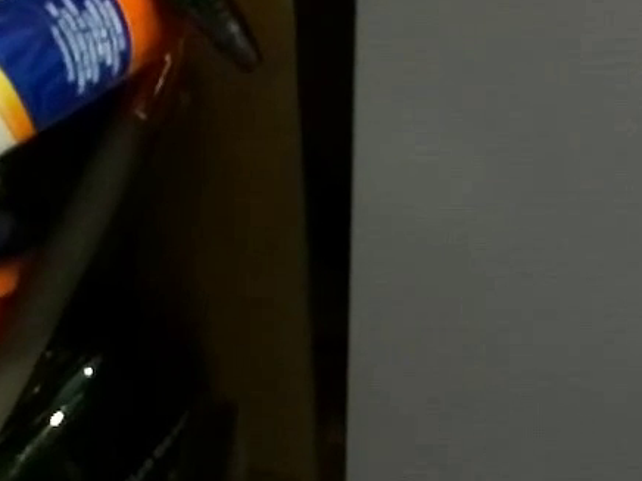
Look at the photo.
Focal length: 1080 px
A string stretched from the surface at (143, 9) to the surface at (209, 34) would measure 1.4 centimetres.
The surface at (619, 337) and the surface at (399, 219) differ in depth, and the closer of them is the surface at (619, 337).
The surface at (209, 34) lies at roughly 20.5 centimetres from the camera.
The camera is separated from the surface at (13, 113) by 18.6 centimetres.
The distance between the lens and the surface at (452, 319) is 18.1 centimetres.
The camera sees the surface at (143, 9) at a depth of 20.8 centimetres.
